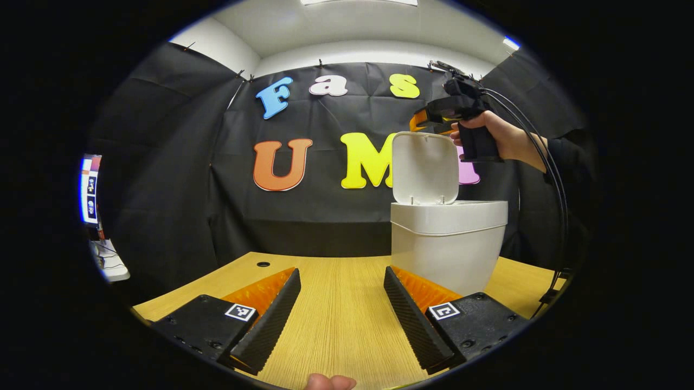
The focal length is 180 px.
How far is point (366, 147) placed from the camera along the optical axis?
707 mm

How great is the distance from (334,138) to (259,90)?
600 mm

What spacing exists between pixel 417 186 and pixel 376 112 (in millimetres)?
558

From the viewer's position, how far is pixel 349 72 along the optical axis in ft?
2.378

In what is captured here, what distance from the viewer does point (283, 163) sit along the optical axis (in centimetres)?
70.5

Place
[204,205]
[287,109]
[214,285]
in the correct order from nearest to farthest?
[214,285] → [204,205] → [287,109]

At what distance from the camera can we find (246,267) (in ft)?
1.585

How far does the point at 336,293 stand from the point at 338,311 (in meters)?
0.077

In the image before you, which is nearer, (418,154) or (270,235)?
(418,154)

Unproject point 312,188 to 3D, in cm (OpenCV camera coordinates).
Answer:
(-13.5, -5.2, 69.7)

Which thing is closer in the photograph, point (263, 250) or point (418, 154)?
point (418, 154)

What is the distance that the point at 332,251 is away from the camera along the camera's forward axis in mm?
677

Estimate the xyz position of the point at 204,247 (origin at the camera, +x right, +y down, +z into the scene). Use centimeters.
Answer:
(-62.8, 24.4, 55.7)

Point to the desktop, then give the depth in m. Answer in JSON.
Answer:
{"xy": [335, 320], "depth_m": 0.268}

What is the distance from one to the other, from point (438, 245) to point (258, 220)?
69.6 centimetres

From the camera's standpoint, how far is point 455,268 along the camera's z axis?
0.190 meters

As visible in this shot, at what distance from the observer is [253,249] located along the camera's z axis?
2.244ft

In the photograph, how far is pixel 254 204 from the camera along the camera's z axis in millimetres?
686
